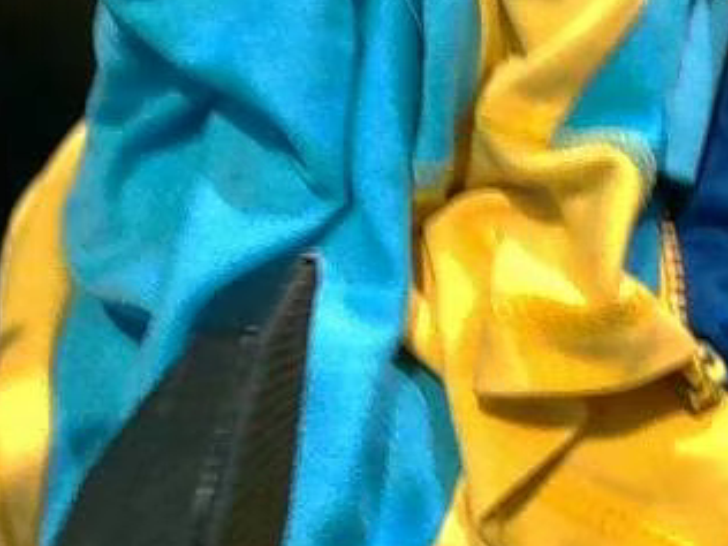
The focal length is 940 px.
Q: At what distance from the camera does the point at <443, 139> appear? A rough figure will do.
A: Around 17 cm
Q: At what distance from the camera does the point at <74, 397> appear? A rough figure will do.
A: Around 19 cm
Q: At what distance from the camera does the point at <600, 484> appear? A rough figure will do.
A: Around 16 cm
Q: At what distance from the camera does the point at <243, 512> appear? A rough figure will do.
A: Around 8 cm
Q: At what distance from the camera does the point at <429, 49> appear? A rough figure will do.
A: Around 17 cm
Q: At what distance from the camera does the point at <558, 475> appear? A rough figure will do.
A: Around 16 cm
